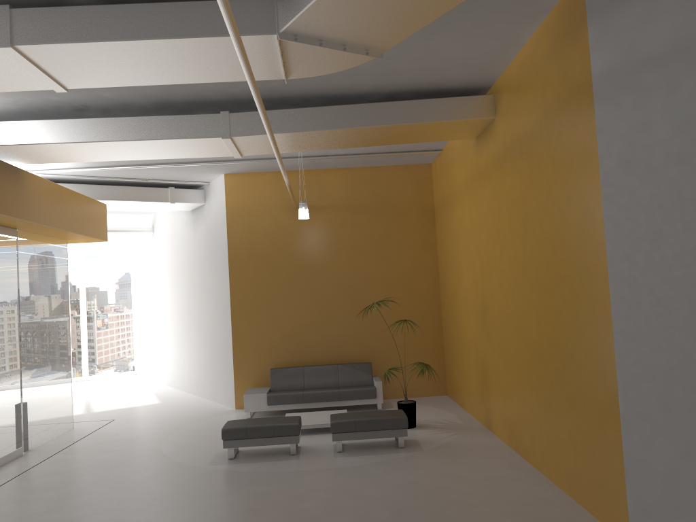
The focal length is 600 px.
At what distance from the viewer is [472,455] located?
7.33m

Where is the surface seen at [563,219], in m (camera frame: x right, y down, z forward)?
(1.96, -0.38, 5.50)

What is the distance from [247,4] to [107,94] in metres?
2.97

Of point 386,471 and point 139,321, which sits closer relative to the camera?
point 386,471

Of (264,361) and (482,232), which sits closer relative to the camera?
(482,232)

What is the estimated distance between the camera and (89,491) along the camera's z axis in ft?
22.2

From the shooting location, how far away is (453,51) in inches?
248

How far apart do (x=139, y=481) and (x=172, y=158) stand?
4.13m

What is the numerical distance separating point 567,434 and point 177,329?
1073 cm

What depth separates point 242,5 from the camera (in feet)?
15.6

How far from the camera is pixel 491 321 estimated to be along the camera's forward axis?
813 centimetres

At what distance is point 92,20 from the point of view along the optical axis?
470 centimetres

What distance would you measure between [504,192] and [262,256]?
566 centimetres

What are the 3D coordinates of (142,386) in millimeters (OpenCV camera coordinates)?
(-5286, 3224, 15497)

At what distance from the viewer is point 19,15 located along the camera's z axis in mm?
4682

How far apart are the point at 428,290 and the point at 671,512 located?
7.49 metres

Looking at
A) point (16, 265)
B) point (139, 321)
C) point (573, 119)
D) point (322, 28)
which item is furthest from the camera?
point (139, 321)

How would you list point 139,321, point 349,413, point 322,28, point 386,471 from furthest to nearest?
1. point 139,321
2. point 349,413
3. point 386,471
4. point 322,28

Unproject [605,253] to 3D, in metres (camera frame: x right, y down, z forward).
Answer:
(2.01, -0.06, 4.70)

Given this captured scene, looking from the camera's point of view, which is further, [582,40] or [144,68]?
[144,68]

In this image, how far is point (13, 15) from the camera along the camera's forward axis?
468 centimetres

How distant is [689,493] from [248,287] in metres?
8.57

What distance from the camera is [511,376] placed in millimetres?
7352
